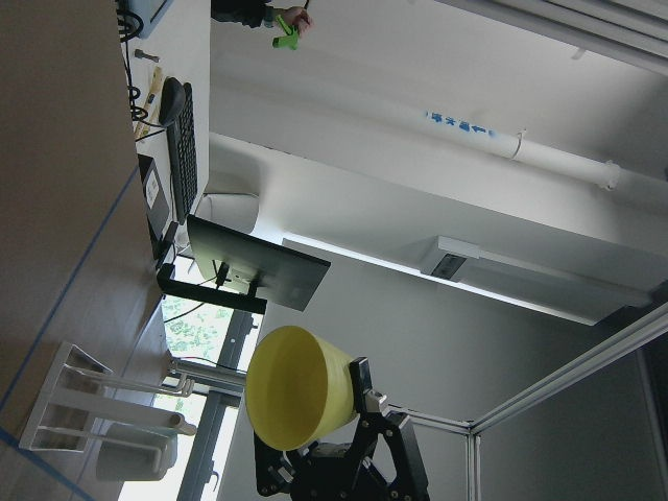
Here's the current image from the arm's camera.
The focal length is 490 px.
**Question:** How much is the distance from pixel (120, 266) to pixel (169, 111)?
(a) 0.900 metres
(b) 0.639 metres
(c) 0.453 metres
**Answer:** c

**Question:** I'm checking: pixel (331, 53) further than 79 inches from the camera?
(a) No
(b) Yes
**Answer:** b

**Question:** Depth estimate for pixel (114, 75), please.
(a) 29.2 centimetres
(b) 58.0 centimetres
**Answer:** b

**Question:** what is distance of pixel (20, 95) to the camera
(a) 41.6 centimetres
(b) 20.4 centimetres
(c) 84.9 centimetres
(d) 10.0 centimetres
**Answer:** a

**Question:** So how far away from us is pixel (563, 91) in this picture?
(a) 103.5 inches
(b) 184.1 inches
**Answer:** a

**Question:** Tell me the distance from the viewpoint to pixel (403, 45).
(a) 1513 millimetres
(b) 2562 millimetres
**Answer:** b

